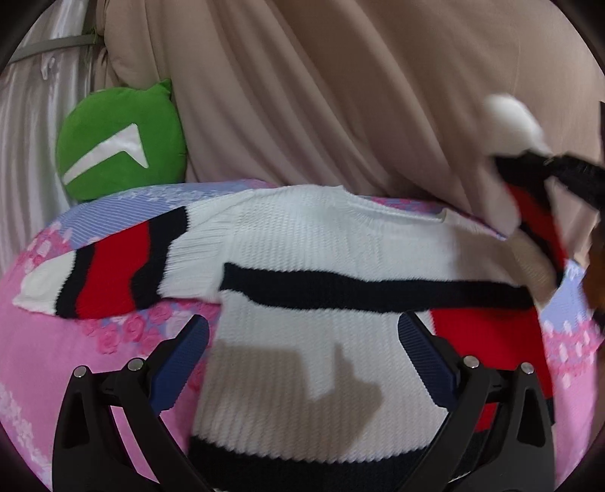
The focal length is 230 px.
> Distance of the white knit sweater located at (321, 265) from the lens? Measure in mm. Use a full sentence.
From the viewpoint of this photo, the white knit sweater located at (321, 265) is 228 millimeters away.
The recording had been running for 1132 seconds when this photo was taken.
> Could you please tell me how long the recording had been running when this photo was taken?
1132 seconds
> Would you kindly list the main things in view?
Sweater, green cushion, curtains, floral fabric, gripper fingers
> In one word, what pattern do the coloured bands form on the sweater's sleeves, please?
Stripes
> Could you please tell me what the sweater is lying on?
The sweater is lying on a pink and blue floral fabric.
> distance camera the beige curtain located at (340, 95)
Measure in mm. Use a full sentence.
The photo places the beige curtain located at (340, 95) at a depth of 314 millimeters.
> Checking: how far is the point at (298, 56) from my camera right now? Measure in mm. Use a full sentence.
From where the picture was taken, the point at (298, 56) is about 273 millimeters away.
